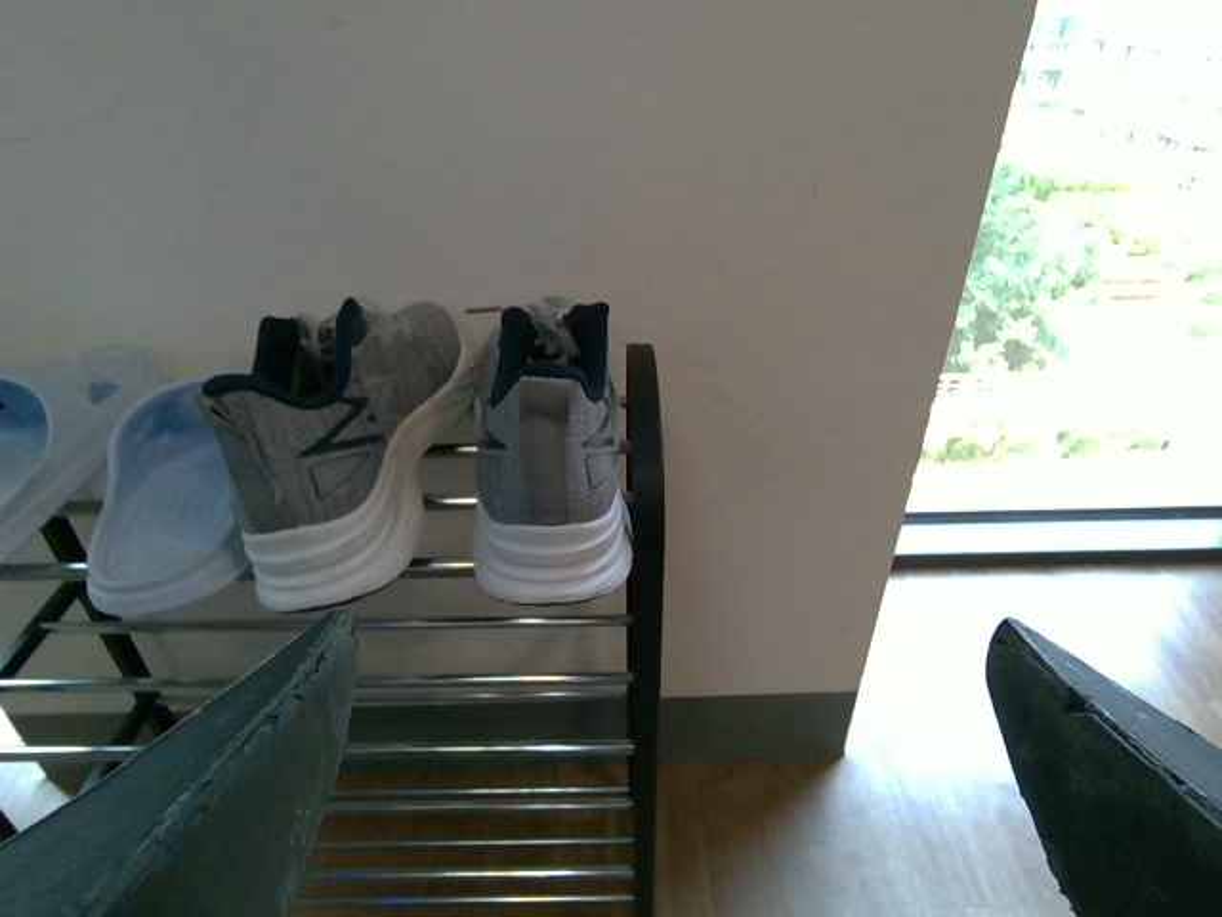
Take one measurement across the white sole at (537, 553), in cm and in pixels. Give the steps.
Real span: about 8.0 cm
Edges: (474, 558), (630, 547)
Span in the image = sqrt((630 - 474)^2 + (558 - 547)^2) = 156 px
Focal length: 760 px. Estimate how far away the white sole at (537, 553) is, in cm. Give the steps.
Depth = focal length * real span / span in the image = 760 * 8.0 / 156 = 39.0 cm
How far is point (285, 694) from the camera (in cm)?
8.0
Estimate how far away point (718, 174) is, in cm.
52.3
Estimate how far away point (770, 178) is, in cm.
52.5
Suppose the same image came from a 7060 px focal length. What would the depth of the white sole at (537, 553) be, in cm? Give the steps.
Depth = focal length * real span / span in the image = 7060 * 8.0 / 156 = 362.1 cm
